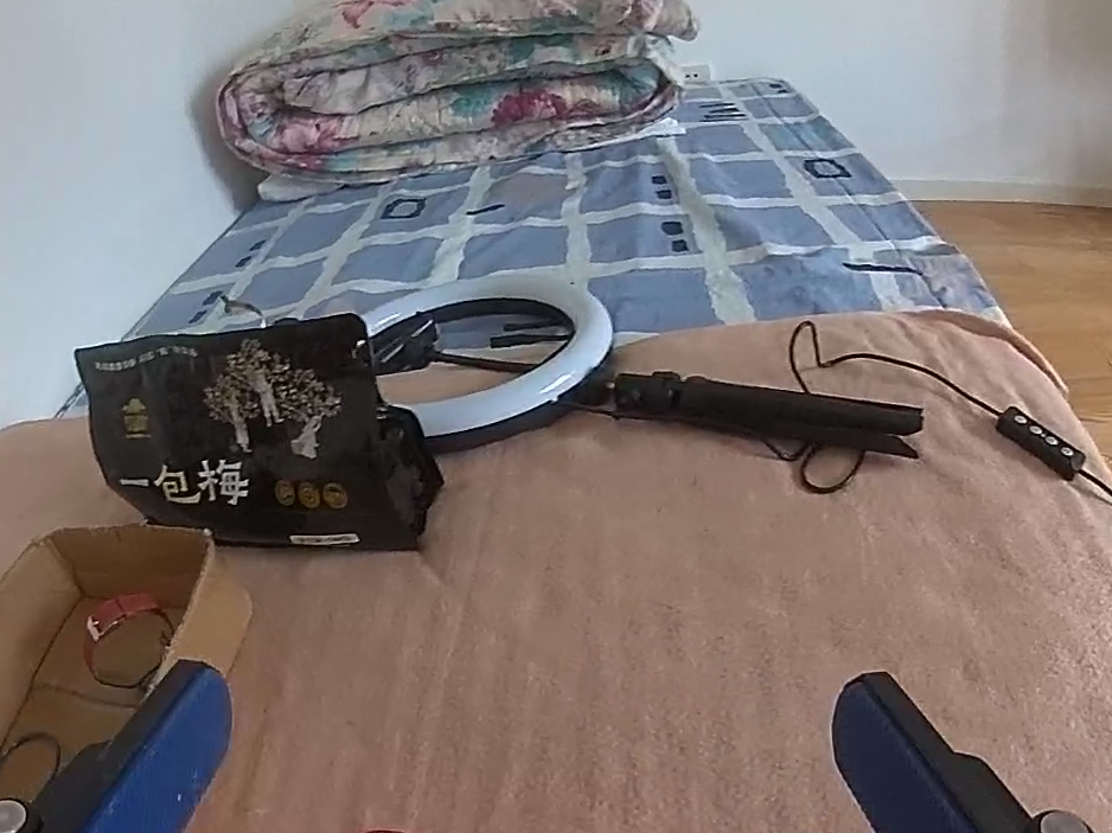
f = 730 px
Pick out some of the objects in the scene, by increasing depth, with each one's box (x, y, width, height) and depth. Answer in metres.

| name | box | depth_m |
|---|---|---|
| red bracelet | [83, 592, 90, 99] | 0.349 |
| black snack bag | [76, 314, 367, 235] | 0.420 |
| ring light | [363, 274, 250, 177] | 0.497 |

